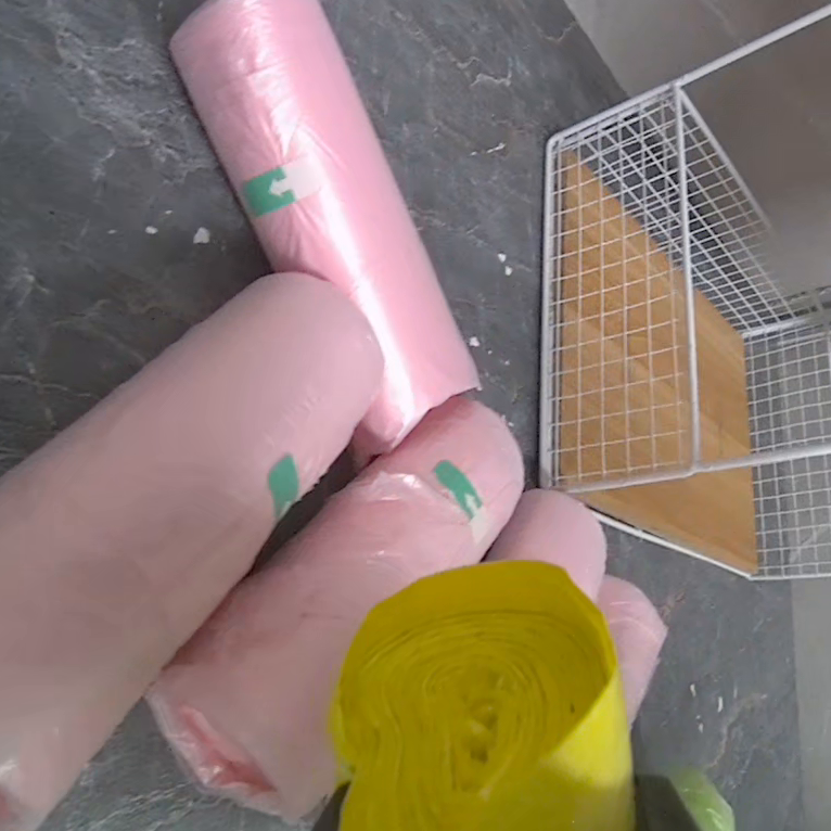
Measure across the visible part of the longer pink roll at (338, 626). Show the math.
True size ≈ 13.7 cm
Opposite edges: (202, 782), (509, 431)
Size in pixels = √((509 - 202)² + (782 - 431)²) = 466 px
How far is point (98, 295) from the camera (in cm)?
19.8
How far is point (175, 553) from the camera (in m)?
0.158
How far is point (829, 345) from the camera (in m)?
0.804
